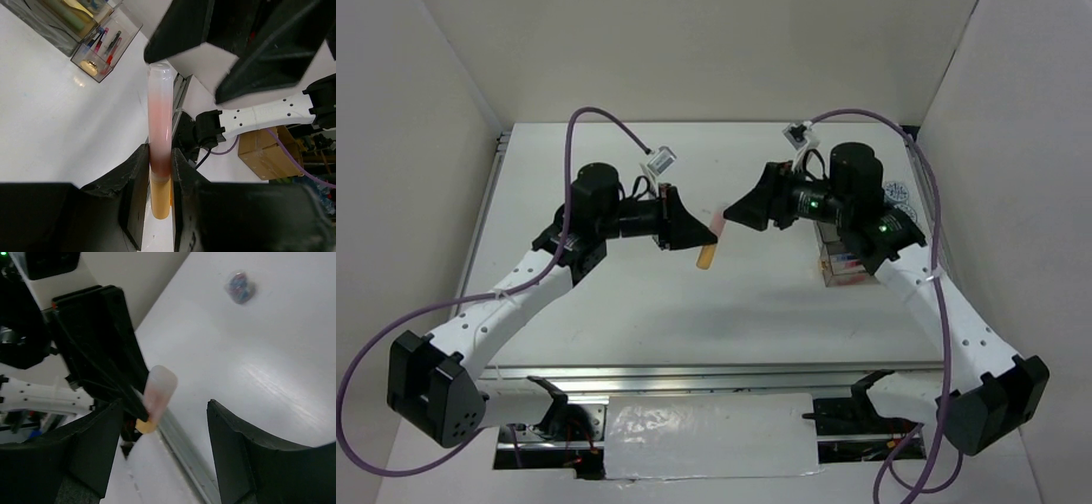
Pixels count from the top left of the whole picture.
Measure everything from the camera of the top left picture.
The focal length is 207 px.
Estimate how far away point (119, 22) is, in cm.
60.0
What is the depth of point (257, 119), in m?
0.466
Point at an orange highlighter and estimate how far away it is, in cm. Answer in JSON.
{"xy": [160, 100], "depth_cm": 11.6}
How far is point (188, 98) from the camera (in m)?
0.708
